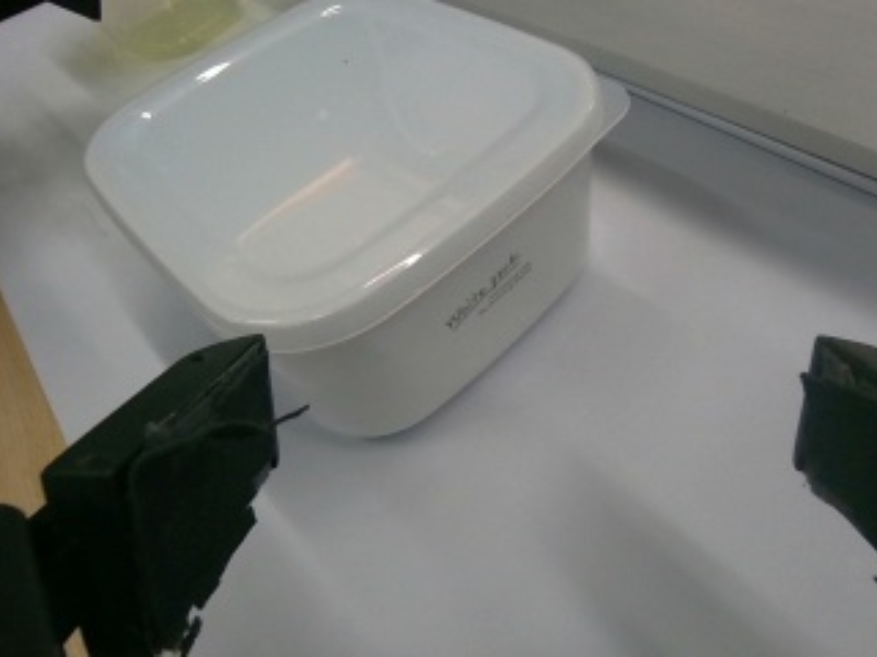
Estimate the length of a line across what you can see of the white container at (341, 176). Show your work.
Real size ~ 12.5 cm
Edge pixels: (244, 36), (531, 322)
Size in pixels = sqrt((531 - 244)**2 + (322 - 36)**2) = 405 px
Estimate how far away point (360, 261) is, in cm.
12.6
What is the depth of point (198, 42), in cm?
33.5
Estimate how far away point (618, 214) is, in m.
0.209
